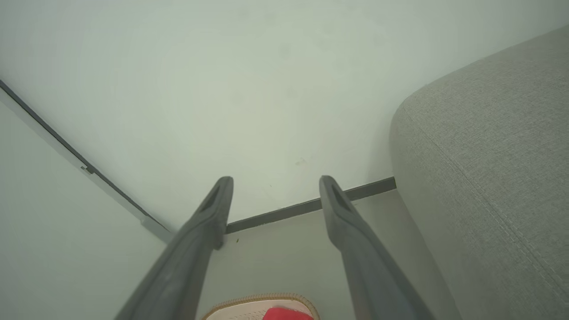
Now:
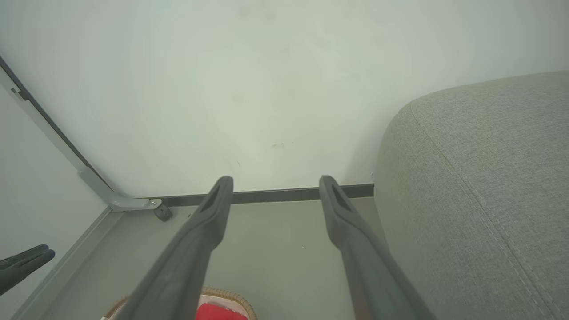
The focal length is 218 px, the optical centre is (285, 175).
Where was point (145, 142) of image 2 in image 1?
[191, 185]
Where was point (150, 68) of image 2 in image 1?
[186, 127]
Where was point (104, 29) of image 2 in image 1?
[146, 106]
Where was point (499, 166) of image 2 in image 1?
[476, 143]
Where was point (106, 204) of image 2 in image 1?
[168, 245]
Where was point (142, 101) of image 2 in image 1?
[184, 153]
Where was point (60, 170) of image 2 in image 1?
[128, 223]
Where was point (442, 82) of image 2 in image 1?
[430, 74]
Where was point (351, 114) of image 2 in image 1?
[357, 121]
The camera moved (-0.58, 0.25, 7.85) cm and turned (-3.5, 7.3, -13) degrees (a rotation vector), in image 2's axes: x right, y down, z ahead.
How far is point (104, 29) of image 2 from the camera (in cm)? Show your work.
Match in image 1: (146, 106)
Lens distortion: too large to triangulate
Depth ≈ 43.7 cm
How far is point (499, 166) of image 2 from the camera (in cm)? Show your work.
Match in image 1: (476, 143)
Lens distortion: too large to triangulate
Depth ≈ 19.9 cm
